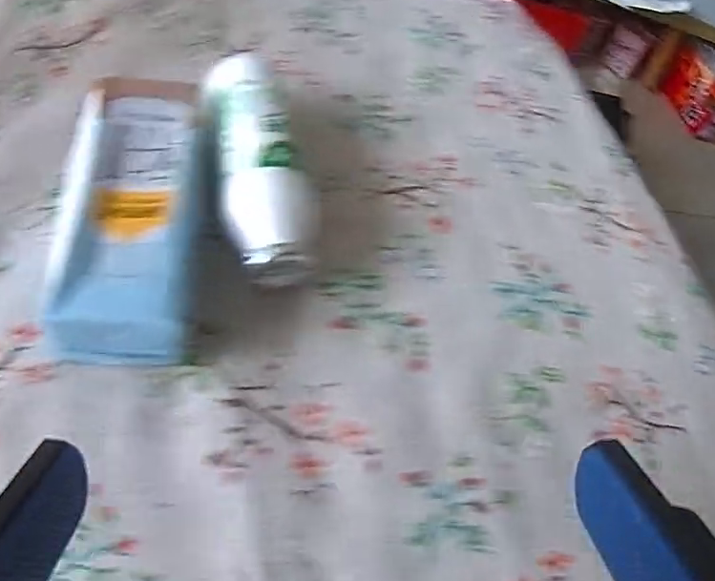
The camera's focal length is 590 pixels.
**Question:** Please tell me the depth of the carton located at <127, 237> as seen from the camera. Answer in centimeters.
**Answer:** Approx. 18.7 centimeters.

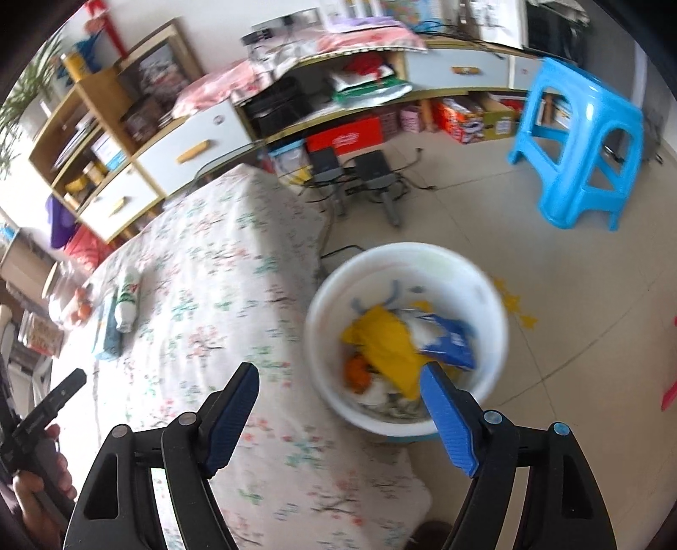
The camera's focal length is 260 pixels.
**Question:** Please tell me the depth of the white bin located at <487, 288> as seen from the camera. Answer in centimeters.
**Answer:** Approx. 21.4 centimeters.

